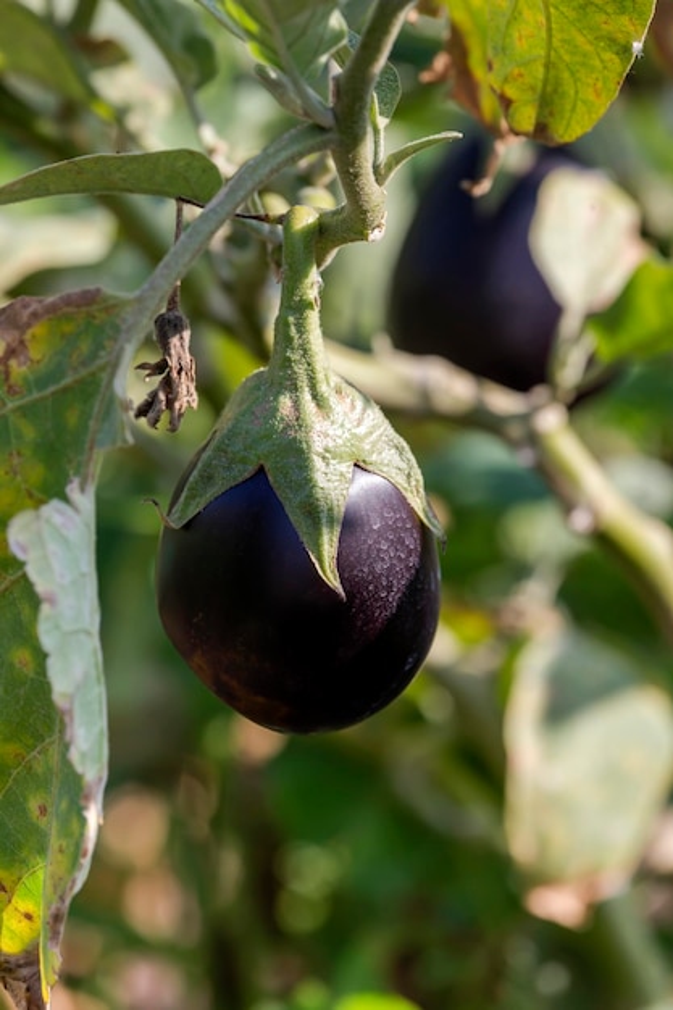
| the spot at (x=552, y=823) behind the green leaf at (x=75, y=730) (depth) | 46.4 centimeters |
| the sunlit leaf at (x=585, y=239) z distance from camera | 114.0 centimeters |
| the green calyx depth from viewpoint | 71.1 centimeters |
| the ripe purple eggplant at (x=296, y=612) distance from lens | 71.0 centimeters |
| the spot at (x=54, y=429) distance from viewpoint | 67.9 centimeters |
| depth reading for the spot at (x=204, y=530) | 72.1 centimeters |
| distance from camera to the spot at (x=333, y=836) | 149.5 centimeters |
